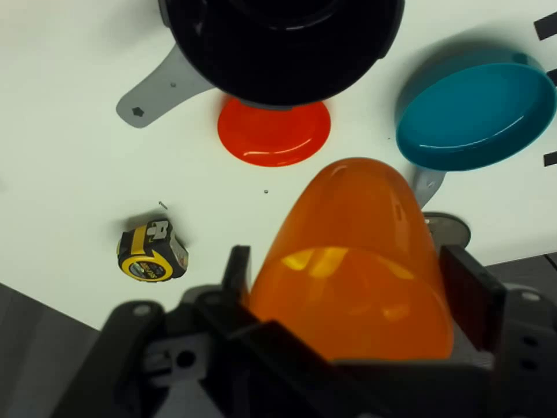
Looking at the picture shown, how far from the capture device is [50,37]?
309 mm

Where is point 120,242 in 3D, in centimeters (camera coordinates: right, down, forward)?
(-17.9, 3.8, 47.6)

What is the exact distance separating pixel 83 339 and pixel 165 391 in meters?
1.507

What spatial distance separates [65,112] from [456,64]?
319 mm

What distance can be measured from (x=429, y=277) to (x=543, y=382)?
0.207ft

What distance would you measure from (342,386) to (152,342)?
0.049 meters

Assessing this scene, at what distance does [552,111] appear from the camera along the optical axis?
1.089ft

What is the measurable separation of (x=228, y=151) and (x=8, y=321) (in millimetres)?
1607

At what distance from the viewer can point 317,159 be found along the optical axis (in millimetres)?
413

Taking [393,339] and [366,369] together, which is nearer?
[366,369]

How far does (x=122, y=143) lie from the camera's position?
0.395 metres

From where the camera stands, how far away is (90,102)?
0.357m

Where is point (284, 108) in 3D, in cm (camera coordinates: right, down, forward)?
(0.3, -5.9, 25.1)

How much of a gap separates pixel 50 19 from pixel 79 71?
0.140ft

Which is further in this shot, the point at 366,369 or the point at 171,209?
the point at 171,209

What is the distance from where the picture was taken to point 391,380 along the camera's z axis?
0.091 metres

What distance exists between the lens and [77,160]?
41.5cm

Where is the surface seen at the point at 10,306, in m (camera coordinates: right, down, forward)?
(-1.034, 0.378, 1.601)

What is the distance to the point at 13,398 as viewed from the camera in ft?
4.586

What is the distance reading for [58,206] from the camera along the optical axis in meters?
0.475

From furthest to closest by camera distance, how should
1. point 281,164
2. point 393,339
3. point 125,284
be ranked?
point 125,284 > point 281,164 > point 393,339

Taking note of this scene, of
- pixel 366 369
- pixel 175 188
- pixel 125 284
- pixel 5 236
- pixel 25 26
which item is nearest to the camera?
pixel 366 369
